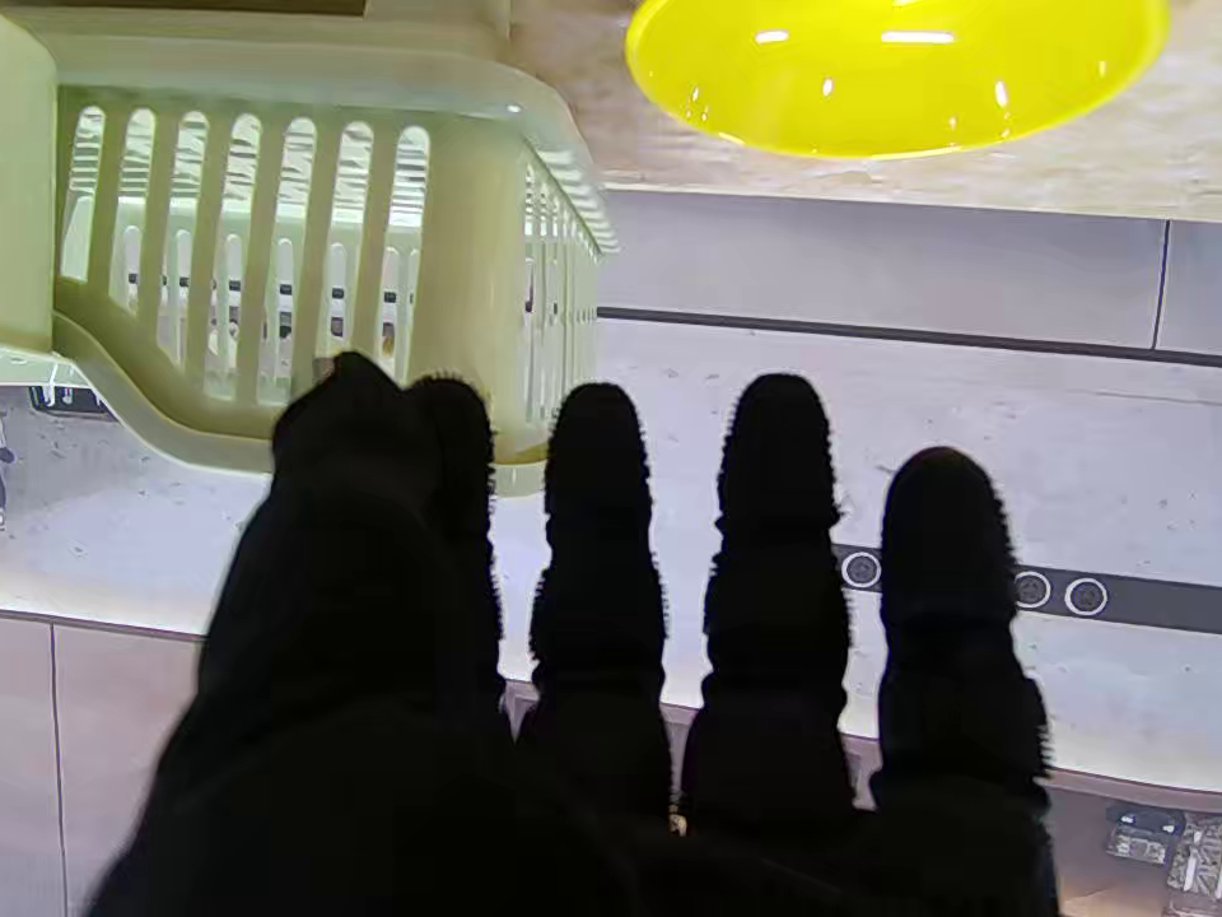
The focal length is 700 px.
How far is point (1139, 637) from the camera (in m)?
0.52
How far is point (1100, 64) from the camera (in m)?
0.19
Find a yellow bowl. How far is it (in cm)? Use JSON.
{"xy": [895, 69], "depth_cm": 23.4}
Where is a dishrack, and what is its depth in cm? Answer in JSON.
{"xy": [248, 256], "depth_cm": 24.2}
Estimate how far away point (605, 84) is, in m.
0.34
